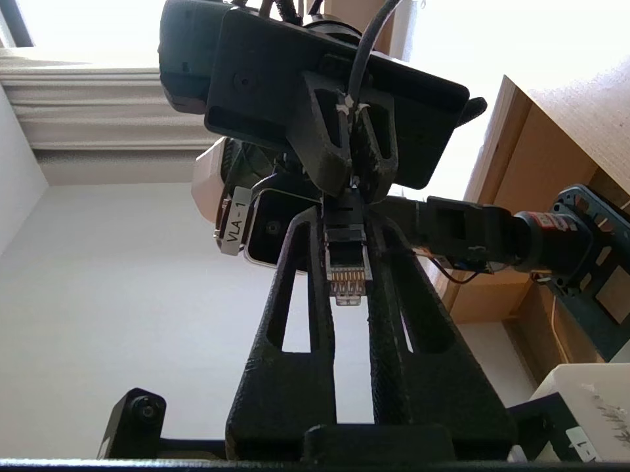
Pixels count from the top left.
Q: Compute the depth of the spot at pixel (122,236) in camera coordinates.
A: 229.2 cm
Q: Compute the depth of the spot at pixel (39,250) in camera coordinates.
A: 219.2 cm
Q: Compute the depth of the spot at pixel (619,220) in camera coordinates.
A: 51.7 cm
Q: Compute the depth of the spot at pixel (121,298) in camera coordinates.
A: 196.0 cm
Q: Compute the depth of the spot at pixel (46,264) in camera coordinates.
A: 210.8 cm
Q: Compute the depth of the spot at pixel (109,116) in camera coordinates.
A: 246.1 cm
